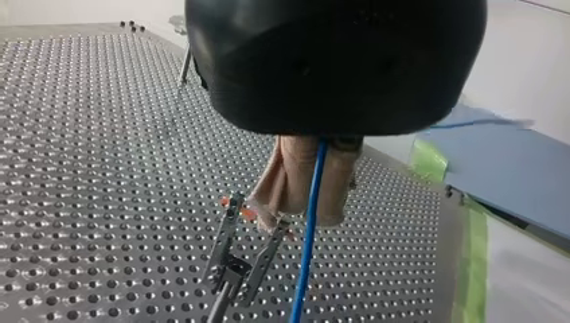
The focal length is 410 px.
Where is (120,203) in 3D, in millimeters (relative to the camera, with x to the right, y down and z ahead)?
(-174, 30, 421)

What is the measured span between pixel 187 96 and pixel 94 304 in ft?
1.502

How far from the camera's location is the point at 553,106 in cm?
121.4

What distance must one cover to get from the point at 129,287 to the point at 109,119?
29.1 centimetres

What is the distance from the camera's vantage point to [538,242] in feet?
2.445

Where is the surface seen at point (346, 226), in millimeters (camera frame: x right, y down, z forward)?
(75, 70, 545)

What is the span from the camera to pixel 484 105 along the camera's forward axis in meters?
1.290

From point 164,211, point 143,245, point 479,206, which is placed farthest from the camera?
point 479,206

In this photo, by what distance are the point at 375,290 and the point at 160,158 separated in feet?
1.002

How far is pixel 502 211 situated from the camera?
793 mm

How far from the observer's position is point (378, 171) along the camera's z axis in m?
0.742

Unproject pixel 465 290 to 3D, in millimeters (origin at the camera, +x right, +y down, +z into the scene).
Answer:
(225, 148, 523)

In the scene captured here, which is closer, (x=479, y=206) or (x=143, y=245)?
(x=143, y=245)

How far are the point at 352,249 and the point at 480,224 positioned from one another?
32.7cm

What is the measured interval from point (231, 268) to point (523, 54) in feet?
4.214

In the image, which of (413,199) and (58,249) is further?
(413,199)

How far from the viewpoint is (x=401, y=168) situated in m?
0.796

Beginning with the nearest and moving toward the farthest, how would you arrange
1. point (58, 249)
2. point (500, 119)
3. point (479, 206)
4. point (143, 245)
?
point (58, 249) < point (143, 245) < point (479, 206) < point (500, 119)

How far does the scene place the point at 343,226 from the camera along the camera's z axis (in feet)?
1.779

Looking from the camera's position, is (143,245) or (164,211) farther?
(164,211)

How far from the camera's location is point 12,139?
1.451ft

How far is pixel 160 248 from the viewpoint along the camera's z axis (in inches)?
15.49

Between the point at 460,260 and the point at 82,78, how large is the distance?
61.6cm
